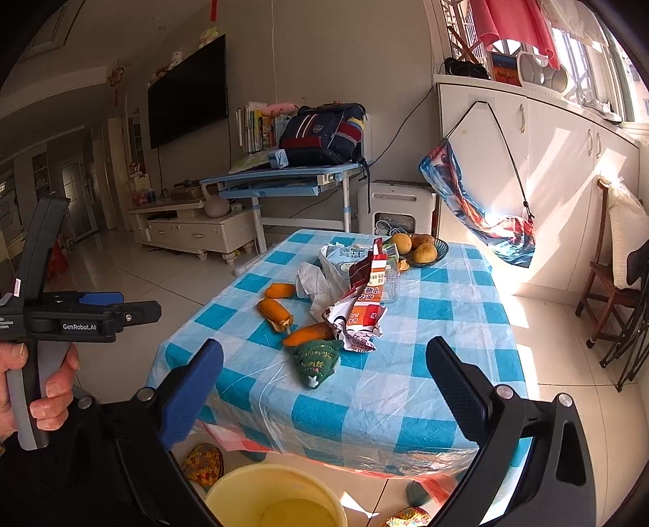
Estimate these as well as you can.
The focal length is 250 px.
I'm about to grab the green cloth. How wide is it in centimeters? Format: JSON
Answer:
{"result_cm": 4.9}
